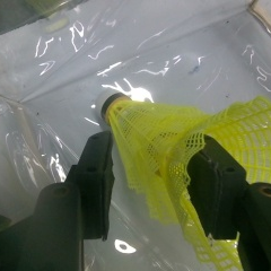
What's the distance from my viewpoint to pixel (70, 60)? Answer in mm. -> 223 mm
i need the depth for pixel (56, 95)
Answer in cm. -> 21.2 cm
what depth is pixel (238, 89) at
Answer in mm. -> 214 mm
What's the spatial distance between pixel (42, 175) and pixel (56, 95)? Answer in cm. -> 7.1 cm
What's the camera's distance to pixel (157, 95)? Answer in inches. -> 8.4 in
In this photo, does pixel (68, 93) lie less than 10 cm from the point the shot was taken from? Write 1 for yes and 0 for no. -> 0
